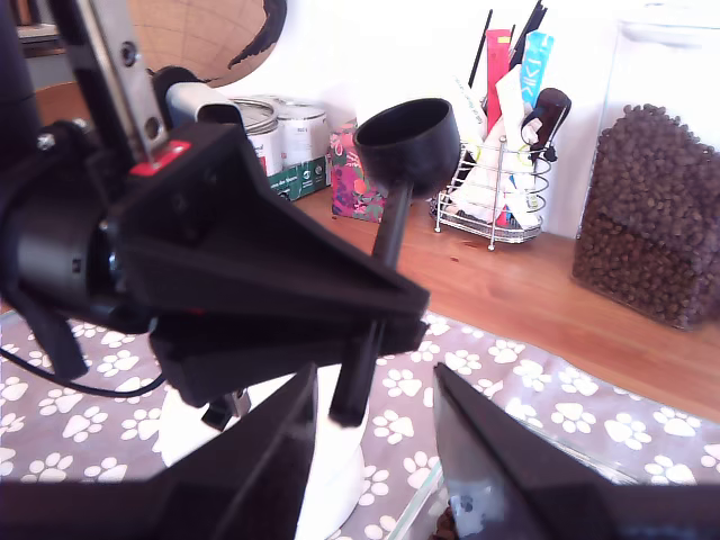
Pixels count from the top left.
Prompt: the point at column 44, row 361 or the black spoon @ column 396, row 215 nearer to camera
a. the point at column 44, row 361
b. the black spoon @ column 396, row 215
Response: b

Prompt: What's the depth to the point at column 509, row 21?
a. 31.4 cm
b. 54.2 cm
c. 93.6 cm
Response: b

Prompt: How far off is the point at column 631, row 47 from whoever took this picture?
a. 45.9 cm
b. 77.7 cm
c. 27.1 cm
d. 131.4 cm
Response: a

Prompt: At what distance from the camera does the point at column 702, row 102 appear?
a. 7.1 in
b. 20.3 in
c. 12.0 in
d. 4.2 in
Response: b

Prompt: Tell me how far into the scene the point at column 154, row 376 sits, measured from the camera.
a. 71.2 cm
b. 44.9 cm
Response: b

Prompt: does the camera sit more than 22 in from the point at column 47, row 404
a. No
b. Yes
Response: a

